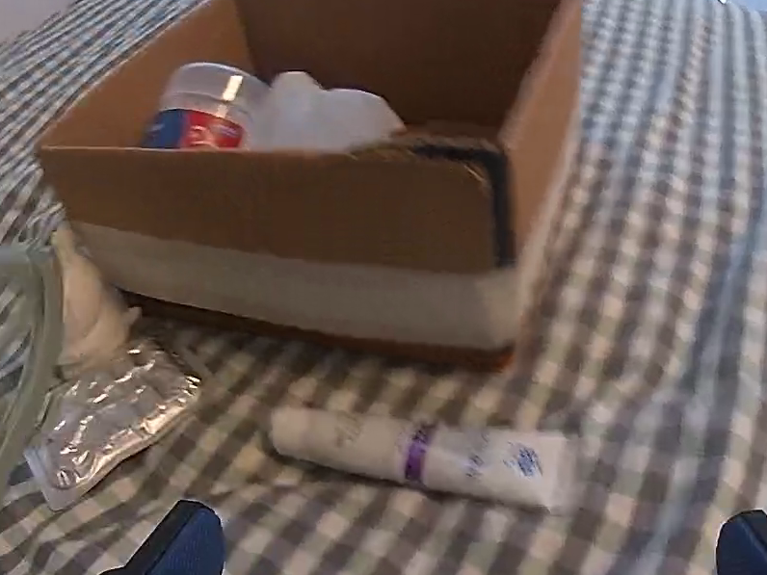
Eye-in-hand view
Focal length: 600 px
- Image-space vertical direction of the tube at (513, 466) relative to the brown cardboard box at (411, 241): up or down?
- down
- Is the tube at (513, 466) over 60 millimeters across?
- no
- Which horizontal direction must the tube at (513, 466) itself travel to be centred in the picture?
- left
